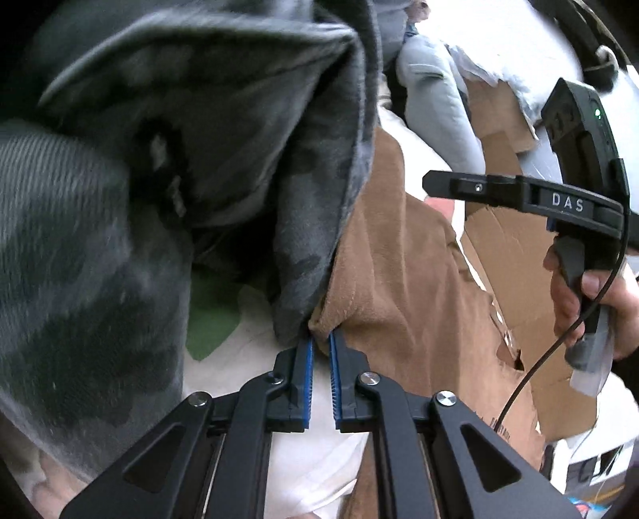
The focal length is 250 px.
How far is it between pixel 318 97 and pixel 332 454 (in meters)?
0.19

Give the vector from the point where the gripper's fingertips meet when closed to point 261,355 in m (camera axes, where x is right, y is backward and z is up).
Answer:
(-0.034, -0.003, -0.014)

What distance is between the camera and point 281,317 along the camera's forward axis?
0.378 ft

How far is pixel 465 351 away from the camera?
0.811 ft

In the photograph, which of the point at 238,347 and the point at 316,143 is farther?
the point at 238,347

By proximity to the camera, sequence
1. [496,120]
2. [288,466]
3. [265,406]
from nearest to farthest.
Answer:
[265,406], [288,466], [496,120]

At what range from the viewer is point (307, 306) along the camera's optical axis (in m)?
0.11

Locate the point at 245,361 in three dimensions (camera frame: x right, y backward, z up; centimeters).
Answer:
(-4.2, -12.7, -5.1)

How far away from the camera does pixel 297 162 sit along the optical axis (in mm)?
74

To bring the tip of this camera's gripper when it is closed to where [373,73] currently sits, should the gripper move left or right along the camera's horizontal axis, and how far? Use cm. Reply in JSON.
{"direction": "right", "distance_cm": 2.0}

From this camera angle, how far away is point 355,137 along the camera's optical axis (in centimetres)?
7.2

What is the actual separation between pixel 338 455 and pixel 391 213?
18.2 cm

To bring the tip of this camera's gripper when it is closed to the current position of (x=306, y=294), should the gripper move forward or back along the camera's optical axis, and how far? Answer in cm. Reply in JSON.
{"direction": "back", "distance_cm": 2.7}

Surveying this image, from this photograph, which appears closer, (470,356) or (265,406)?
(265,406)

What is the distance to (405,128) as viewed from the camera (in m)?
0.28

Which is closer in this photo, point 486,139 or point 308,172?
point 308,172

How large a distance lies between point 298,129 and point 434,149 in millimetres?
298

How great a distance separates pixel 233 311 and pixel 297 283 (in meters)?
0.05

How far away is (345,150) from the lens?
0.07 meters

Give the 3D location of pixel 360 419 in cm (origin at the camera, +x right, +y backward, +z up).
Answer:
(1.2, -6.3, -4.5)

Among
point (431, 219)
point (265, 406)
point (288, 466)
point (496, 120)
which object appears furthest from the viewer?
point (496, 120)

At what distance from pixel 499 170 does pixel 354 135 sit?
0.51 meters

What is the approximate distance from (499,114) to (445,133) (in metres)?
0.25

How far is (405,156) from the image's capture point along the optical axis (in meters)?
0.25

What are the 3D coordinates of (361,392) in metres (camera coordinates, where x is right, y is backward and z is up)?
(0.013, -0.072, -0.040)

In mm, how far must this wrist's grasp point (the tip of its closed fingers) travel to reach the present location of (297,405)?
63

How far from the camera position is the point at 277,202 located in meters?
0.09
